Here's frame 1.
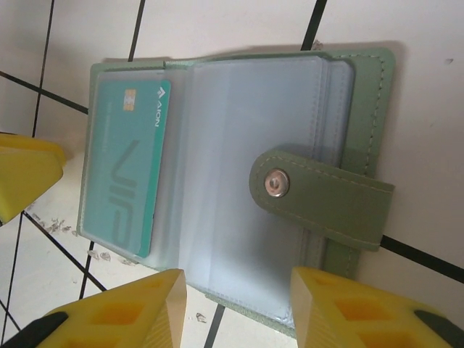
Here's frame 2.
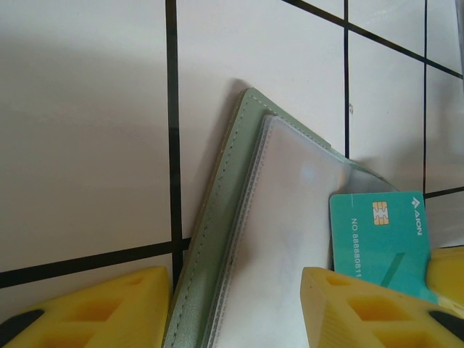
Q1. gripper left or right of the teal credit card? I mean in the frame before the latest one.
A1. Right.

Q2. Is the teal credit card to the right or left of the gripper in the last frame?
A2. Right.

